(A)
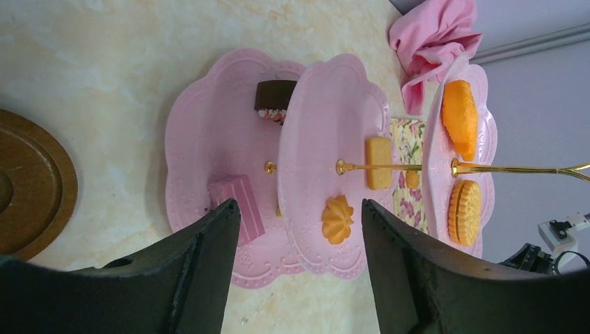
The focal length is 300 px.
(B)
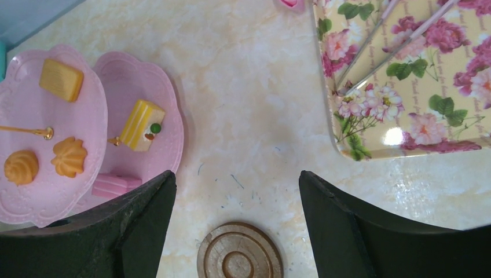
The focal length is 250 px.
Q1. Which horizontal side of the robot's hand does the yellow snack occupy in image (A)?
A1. right

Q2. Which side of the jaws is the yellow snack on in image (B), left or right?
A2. left

